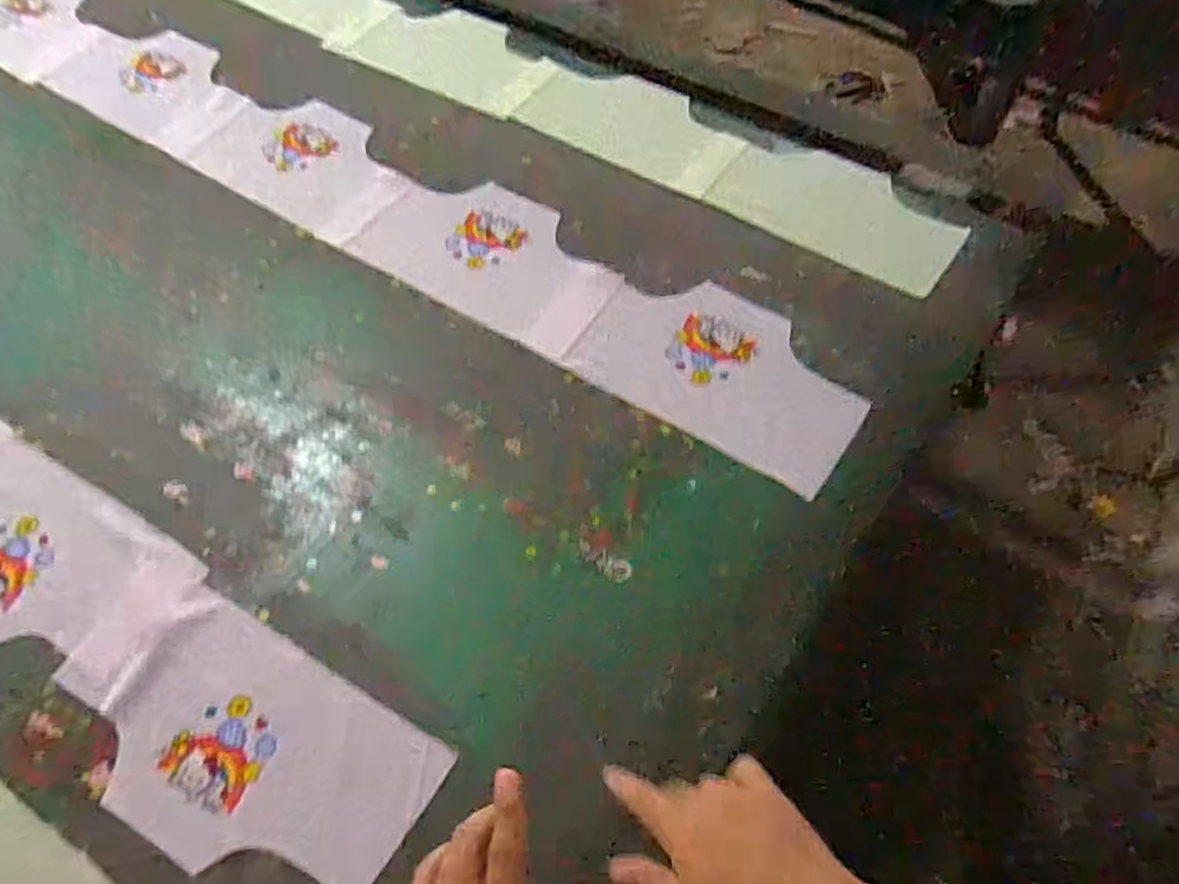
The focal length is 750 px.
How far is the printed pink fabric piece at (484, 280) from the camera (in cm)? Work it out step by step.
Edges: (390, 204), (599, 315)
True size ≈ 25.4 cm
Apparent size = sqrt((599 - 390)^2 + (315 - 204)^2) = 237 px
Depth = focal length * true size / apparent size = 750 * 25.4 / 237 = 80.4 cm
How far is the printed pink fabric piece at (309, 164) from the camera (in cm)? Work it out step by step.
Edges: (230, 118), (387, 206)
True size ≈ 21.1 cm
Apparent size = sqrt((387 - 230)^2 + (206 - 118)^2) = 180 px
Depth = focal length * true size / apparent size = 750 * 21.1 / 180 = 87.9 cm
